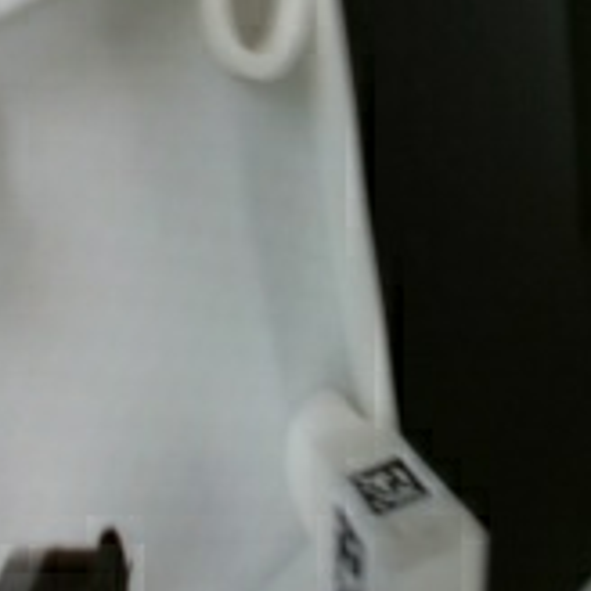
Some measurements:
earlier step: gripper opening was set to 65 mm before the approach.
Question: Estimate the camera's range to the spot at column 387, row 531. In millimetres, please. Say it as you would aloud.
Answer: one hundred seventy-seven millimetres

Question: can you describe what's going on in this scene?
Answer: it's a blurry close-up of a smooth, pale surface with a raised edge, next to a very dark area. a white blocky piece with black square code markings sits near the bottom, and a white ring-like shape pokes in at the top. a bit of something dark brown shows in the bottom left corner.

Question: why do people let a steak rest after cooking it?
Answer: resting helps the meat hold on to more of its juices when you cut it.

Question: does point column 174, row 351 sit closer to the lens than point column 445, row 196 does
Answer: yes

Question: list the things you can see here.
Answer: pale surface, white piece with printed codes, white loop shape, dark brown object, dark background

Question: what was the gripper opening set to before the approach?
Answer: it was set to 65 mm.

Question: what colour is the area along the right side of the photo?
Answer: it's black, or very close to it.

